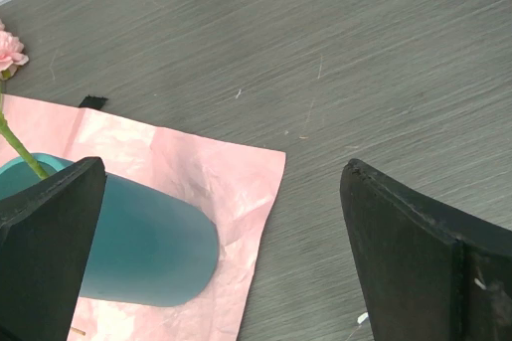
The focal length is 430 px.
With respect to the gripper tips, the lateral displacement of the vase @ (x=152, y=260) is 2 in to the left.
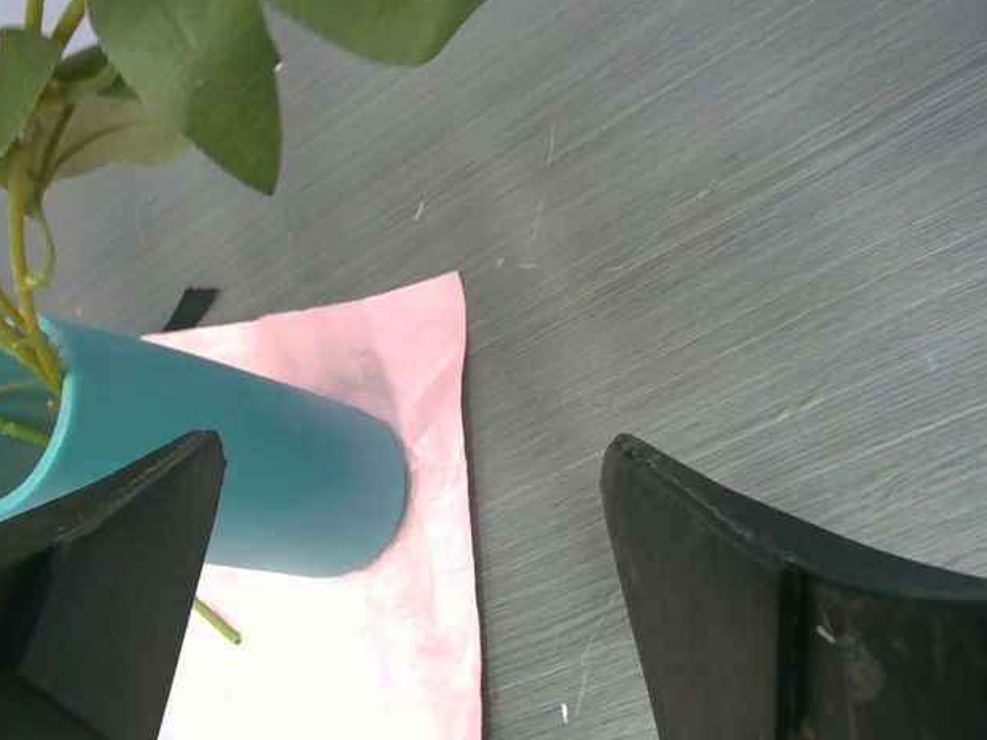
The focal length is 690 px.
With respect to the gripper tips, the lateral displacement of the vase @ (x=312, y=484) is 2 in to the left.
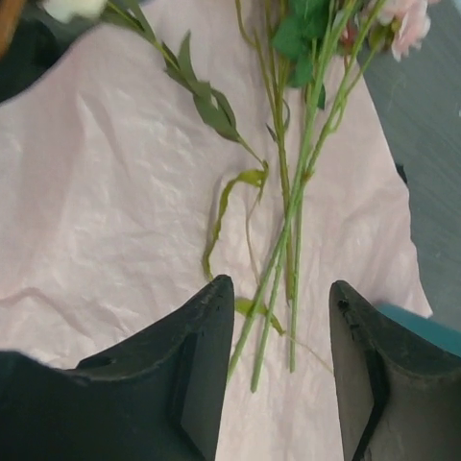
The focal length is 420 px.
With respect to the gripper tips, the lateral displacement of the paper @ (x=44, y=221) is 6 in to the left.
